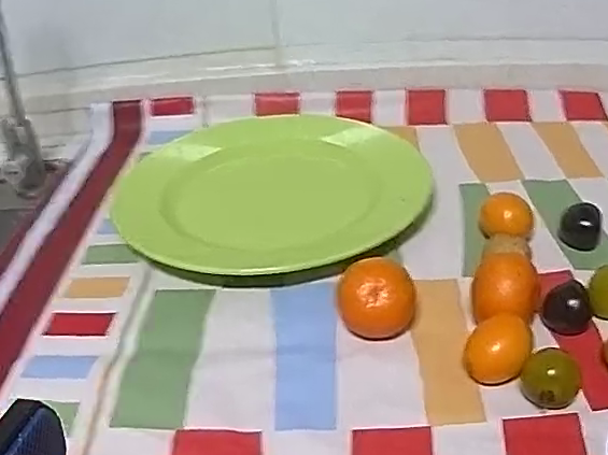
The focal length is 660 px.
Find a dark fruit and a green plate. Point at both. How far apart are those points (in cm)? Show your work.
Dark fruit: pixel (568, 315), depth ≈ 32.0 cm
Green plate: pixel (281, 194), depth ≈ 45.9 cm
Offset in the image plane ≈ 17.0 cm
Depth offset = 45.9 − 32.0 = 13.9 cm
Straight-line distance = √(offset in the image plane² + depth offset²) = √(17.0² + 13.9²) = 22.0 cm
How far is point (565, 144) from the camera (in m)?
0.521
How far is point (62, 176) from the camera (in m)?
0.518
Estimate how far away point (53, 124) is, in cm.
58.8
